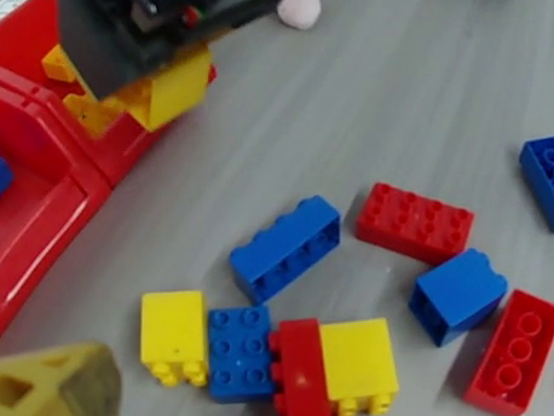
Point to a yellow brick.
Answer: x=174, y=330
